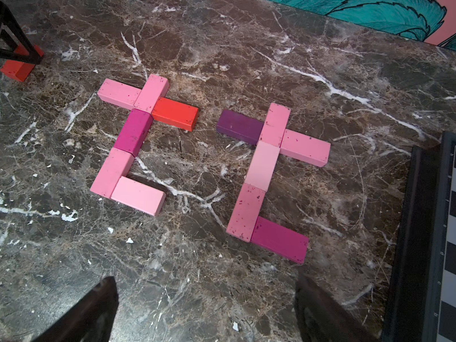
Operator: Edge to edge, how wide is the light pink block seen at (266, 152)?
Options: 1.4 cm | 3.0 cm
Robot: 3.0 cm
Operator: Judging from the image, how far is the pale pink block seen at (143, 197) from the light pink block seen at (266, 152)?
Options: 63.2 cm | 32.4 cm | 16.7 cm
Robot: 16.7 cm
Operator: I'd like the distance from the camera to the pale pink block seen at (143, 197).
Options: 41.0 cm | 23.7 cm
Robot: 23.7 cm
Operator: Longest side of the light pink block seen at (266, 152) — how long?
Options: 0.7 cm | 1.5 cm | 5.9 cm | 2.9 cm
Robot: 5.9 cm
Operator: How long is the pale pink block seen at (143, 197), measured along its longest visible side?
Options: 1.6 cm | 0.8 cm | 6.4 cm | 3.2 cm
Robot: 6.4 cm
